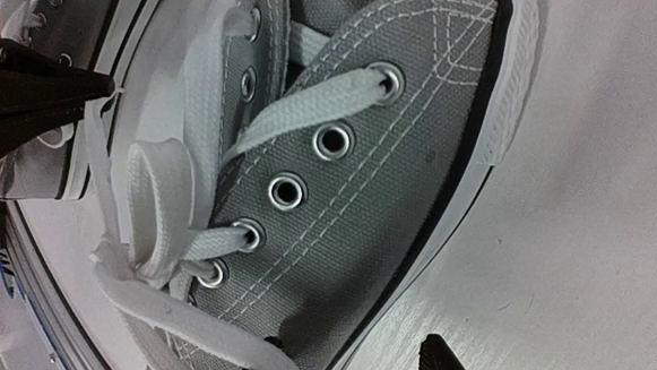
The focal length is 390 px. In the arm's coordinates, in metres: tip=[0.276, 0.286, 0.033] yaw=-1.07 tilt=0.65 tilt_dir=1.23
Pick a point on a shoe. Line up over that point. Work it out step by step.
Shoe: at (357, 86)
Spot straight below the gripper: (408, 304)
Gap right in the picture ≈ 0.006 m (as if seen from straight overhead; perspective puts the point's pixel left of the landing spot)
Gap up in the picture ≈ 0.064 m
Picture right, in the arm's axes = (cos(yaw), sin(yaw)) = (cos(-1.07), sin(-1.07)) = (0.480, -0.877)
Picture up, in the arm's axes = (-sin(yaw), cos(yaw)) = (0.877, 0.480)
Move = gap right × picture right + gap up × picture up = 0.006 × (0.480, -0.877) + 0.064 × (0.877, 0.480) = (0.059, 0.025) m
Target = tip + move = (0.276, 0.286) + (0.059, 0.025) = (0.335, 0.311) m
Length of the move = √(0.059² + 0.025²) = 0.064 m
Lined up to begin with (within 0.02 m)? 0.064 ≥ 0.02, so no
